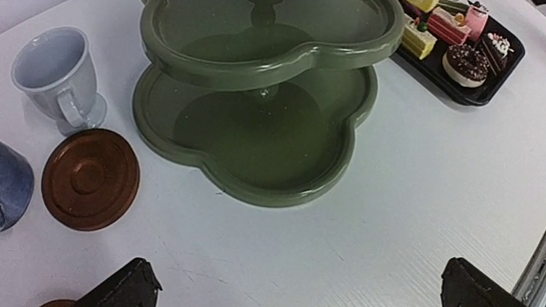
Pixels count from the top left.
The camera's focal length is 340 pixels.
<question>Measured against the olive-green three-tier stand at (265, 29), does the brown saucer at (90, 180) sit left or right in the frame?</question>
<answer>Left.</answer>
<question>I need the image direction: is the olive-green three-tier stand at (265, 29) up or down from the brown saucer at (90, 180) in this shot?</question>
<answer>Up.</answer>
